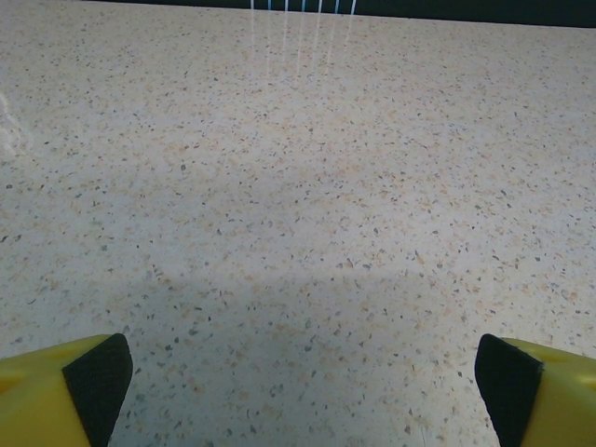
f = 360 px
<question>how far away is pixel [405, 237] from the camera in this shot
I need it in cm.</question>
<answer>Roughly 21.1 cm.</answer>
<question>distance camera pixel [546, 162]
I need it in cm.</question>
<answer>Roughly 26.4 cm.</answer>
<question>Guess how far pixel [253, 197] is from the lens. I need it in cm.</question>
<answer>Roughly 22.1 cm.</answer>
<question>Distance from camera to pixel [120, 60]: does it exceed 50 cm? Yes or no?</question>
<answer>No.</answer>
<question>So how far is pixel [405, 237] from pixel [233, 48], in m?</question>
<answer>Roughly 0.238 m.</answer>
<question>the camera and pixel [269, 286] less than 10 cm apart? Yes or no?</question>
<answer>No.</answer>
